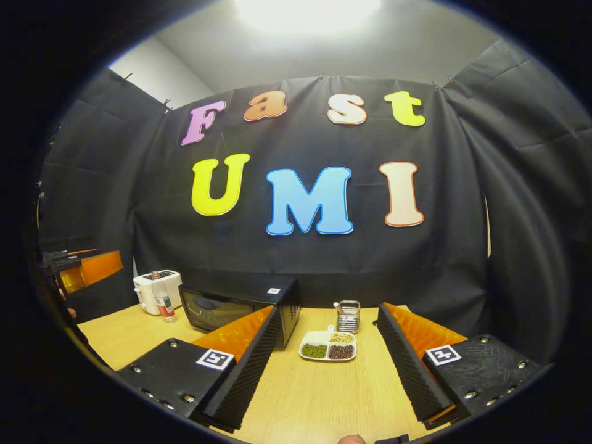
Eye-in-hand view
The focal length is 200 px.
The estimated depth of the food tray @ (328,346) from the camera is 43.2 centimeters.
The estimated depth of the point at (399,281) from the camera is 64.4 centimeters.
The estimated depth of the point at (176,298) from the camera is 65.3 centimeters.
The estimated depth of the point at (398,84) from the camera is 69.0 centimeters.
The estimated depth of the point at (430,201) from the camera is 63.1 centimeters.
